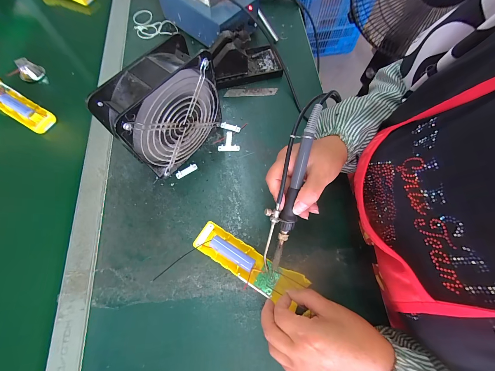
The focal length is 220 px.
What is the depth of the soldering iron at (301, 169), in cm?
25.2
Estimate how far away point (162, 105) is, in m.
0.285
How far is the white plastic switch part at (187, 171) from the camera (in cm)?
36.3
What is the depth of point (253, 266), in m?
0.283
